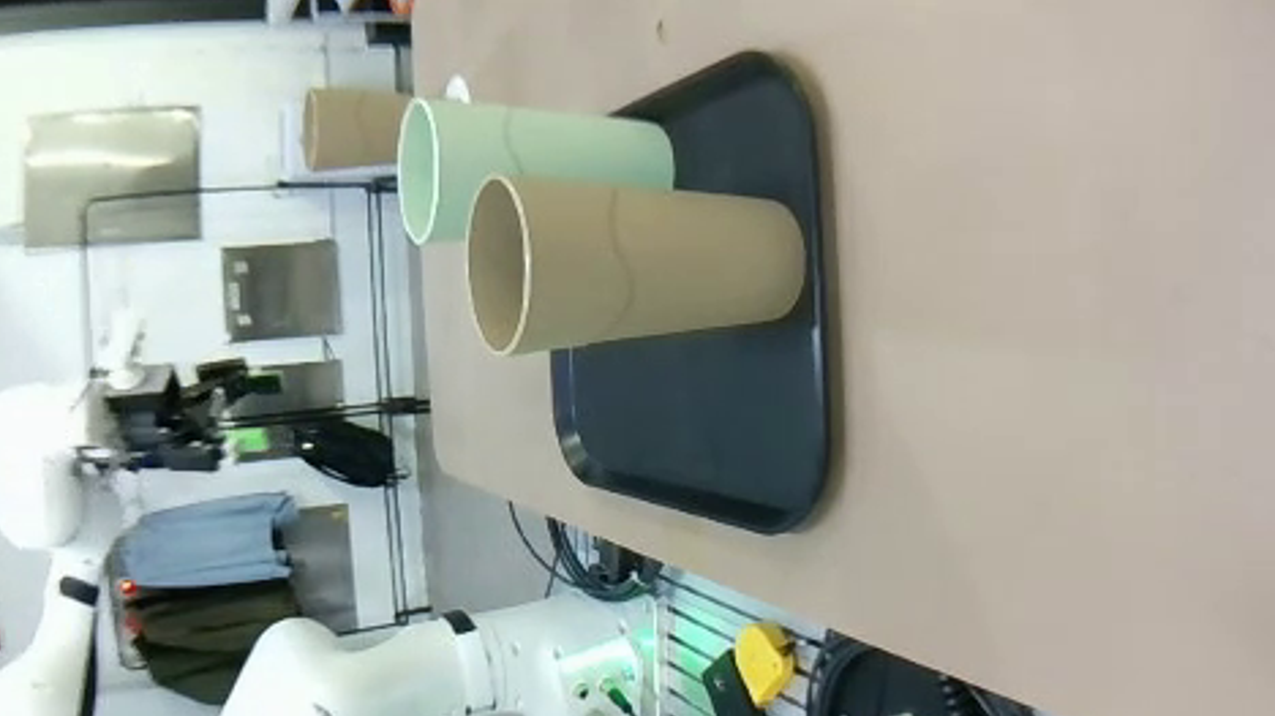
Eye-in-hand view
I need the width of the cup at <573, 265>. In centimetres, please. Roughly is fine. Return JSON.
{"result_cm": 7}
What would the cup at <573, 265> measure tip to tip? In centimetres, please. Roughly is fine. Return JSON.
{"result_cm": 17}
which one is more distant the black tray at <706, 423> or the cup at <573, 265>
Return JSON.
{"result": "black tray"}
